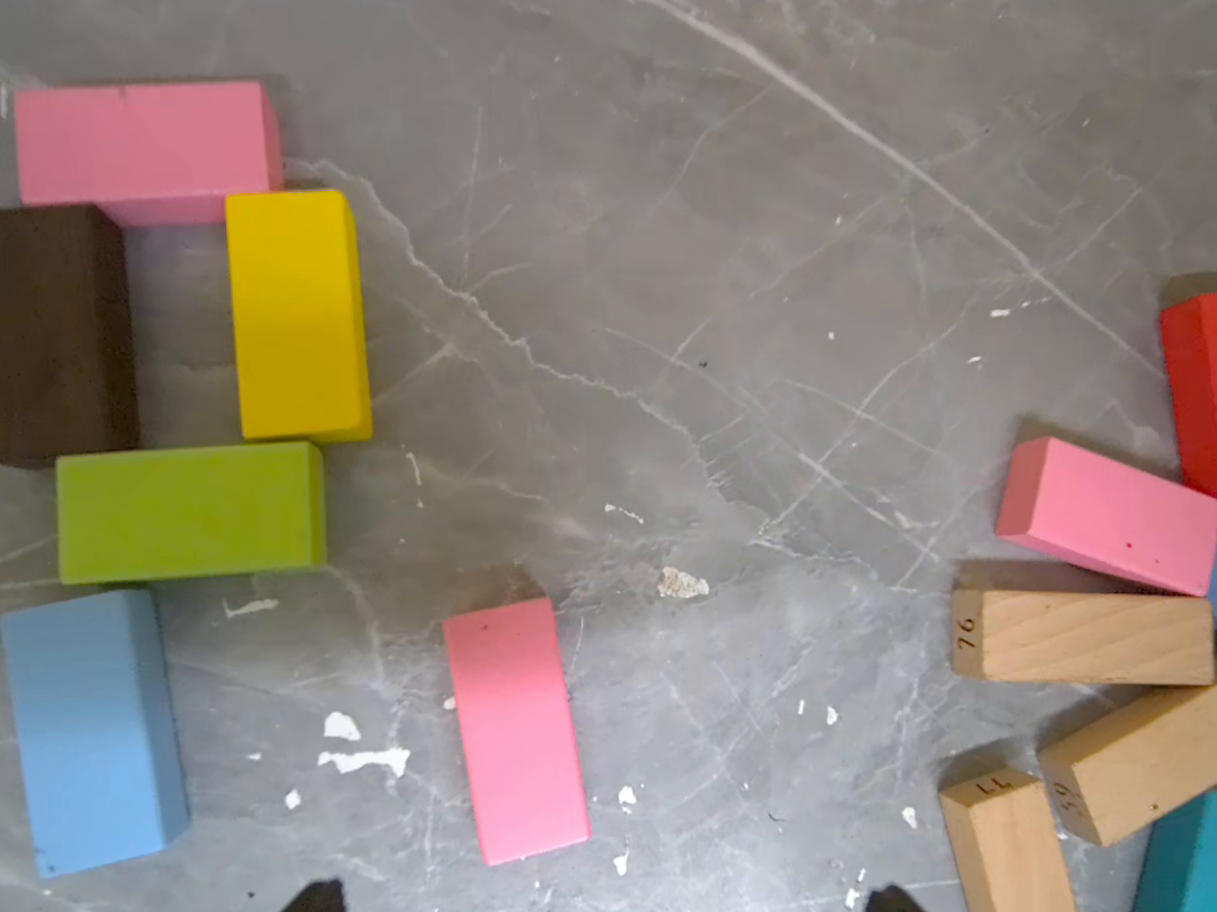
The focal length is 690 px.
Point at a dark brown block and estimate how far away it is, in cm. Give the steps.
Location: (50, 333)
Opposite edges: (43, 208), (63, 455)
Apparent size = √((63 - 43)² + (455 - 208)²) = 248 px
Real size ≈ 5.9 cm
Depth = focal length · real size / apparent size = 690 · 5.9 / 248 = 16.4 cm
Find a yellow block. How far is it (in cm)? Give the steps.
Location: (301, 313)
Opposite edges: (288, 192), (308, 438)
Apparent size = √((308 - 288)² + (438 - 192)²) = 247 px
Real size ≈ 6.0 cm
Depth = focal length · real size / apparent size = 690 · 6.0 / 247 = 16.8 cm
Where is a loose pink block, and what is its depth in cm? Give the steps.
Location: (517, 727)
Opposite edges: (463, 740), (572, 722)
Apparent size = √((572 - 463)² + (740 - 722)²) = 110 px
Real size ≈ 2.8 cm
Depth = focal length · real size / apparent size = 690 · 2.8 / 110 = 17.6 cm
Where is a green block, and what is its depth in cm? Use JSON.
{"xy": [188, 510], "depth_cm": 17.1}
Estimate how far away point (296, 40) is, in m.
0.195
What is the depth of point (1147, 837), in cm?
21.1
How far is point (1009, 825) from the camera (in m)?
0.191
